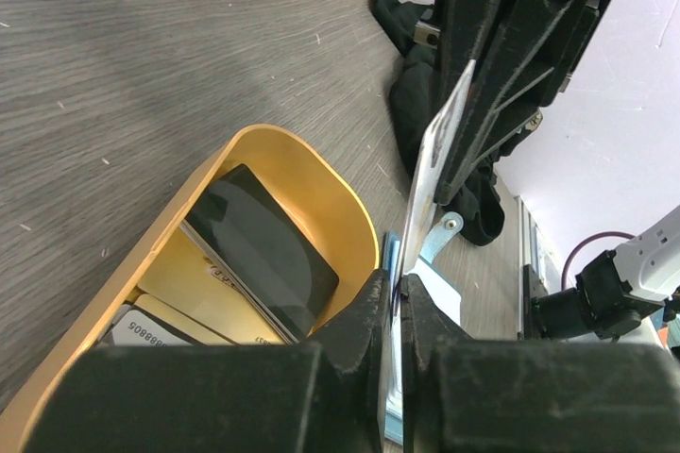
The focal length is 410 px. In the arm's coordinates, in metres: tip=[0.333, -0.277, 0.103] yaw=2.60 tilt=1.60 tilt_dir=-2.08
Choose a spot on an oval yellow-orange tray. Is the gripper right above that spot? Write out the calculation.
Oval yellow-orange tray: pixel (309, 189)
Spot straight below the gripper: (245, 349)
Gap right in the picture: about -0.003 m
Gap up in the picture: about 0.089 m
Picture right, in the arm's axes = (cos(yaw), sin(yaw)) = (cos(2.60), sin(2.60)) = (-0.857, 0.516)
Picture up, in the arm's axes = (-sin(yaw), cos(yaw)) = (-0.516, -0.857)
Move = gap right * picture right + gap up * picture up = -0.003 * (-0.857, 0.516) + 0.089 * (-0.516, -0.857) = (-0.043, -0.078) m
Goal = tip + move = (0.333, -0.277) + (-0.043, -0.078) = (0.290, -0.355) m
Length of the move = sqrt((-0.043)^2 + (-0.078)^2) = 0.089 m
Lined up (within 0.02 m)? 0.089 >= 0.02, so no
